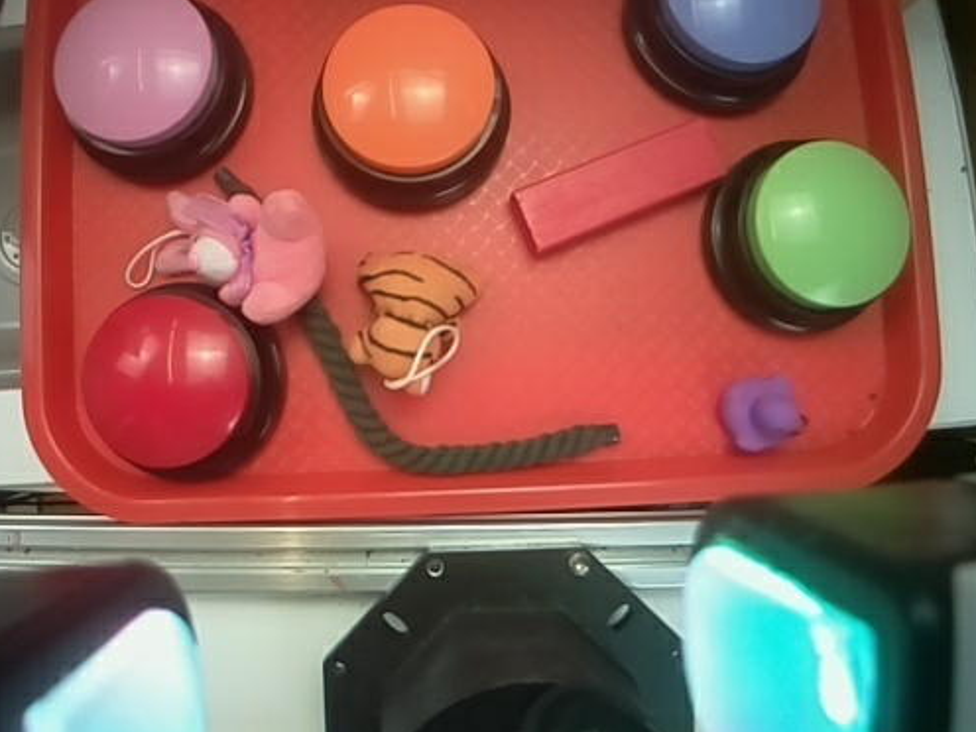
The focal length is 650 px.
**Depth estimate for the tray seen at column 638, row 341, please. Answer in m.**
0.294m

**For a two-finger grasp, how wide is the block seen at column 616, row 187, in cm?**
3.1cm

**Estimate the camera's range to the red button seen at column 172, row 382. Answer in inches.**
10.0in

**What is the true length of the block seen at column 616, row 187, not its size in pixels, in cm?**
9.4cm

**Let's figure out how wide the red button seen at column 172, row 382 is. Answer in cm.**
7.0cm

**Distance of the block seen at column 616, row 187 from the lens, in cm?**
28.5cm

